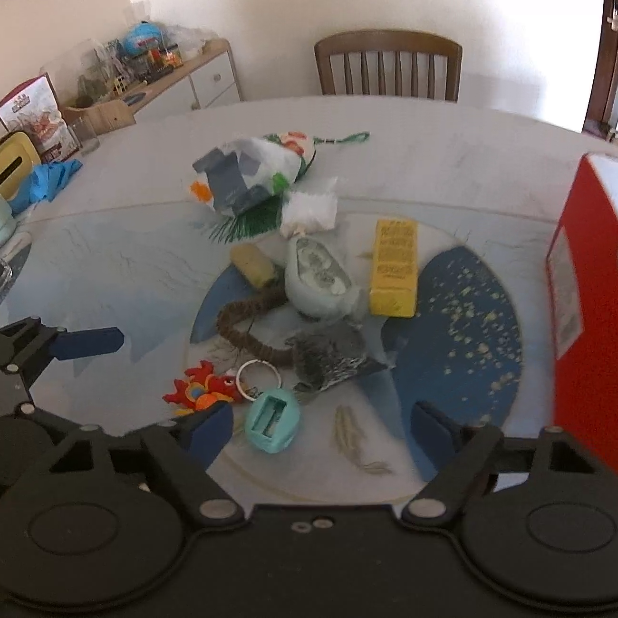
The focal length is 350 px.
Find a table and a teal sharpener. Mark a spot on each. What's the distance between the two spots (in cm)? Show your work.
Table: pixel (94, 246), depth ~ 35.1 cm
Teal sharpener: pixel (272, 422), depth ~ 19.6 cm
Gap across the image ~ 28.7 cm
Depth gap = 35.1 - 19.6 = 15.5 cm
Total distance = sqrt(gap across the image**2 + depth gap**2) = sqrt(28.7**2 + 15.5**2) = 32.6 cm
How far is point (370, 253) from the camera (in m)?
0.287
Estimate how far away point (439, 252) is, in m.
0.279
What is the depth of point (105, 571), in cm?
3.5
